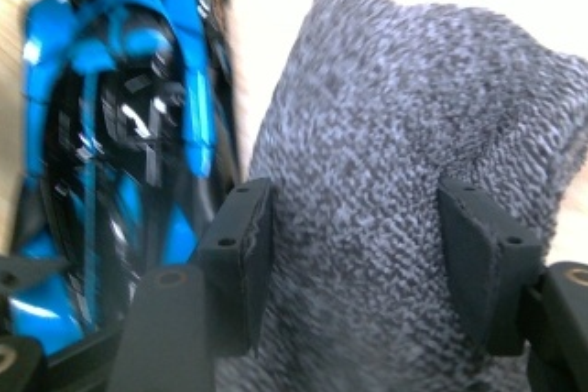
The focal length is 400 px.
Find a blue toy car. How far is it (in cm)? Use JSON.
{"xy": [132, 176], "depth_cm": 10.8}
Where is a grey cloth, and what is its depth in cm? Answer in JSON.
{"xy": [425, 94], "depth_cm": 9.4}
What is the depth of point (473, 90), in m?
0.096
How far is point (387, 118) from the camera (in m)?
0.093
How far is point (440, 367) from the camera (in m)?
0.085
